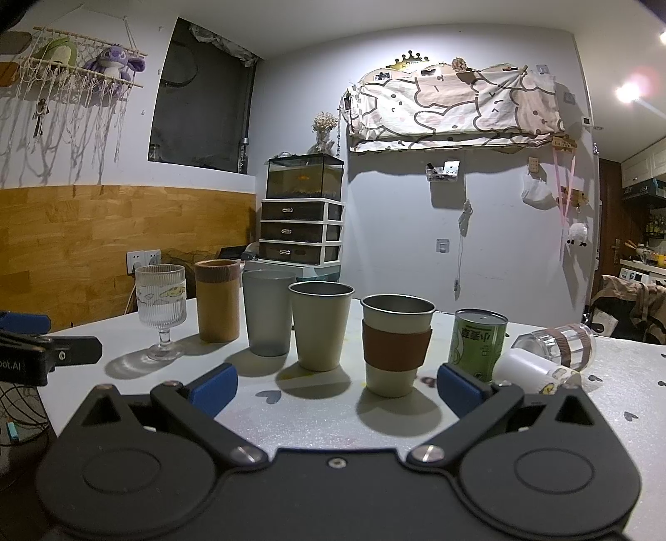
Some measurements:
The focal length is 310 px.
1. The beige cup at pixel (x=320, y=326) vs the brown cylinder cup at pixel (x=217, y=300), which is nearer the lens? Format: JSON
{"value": "beige cup"}
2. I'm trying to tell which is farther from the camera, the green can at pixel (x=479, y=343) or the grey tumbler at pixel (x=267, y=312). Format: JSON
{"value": "grey tumbler"}
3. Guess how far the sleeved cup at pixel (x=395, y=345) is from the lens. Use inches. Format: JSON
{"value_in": 12.3}
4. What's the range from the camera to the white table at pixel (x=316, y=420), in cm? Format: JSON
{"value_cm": 28.4}
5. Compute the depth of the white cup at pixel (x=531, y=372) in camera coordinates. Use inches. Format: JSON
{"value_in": 10.8}
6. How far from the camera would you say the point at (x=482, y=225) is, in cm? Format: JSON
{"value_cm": 115.3}
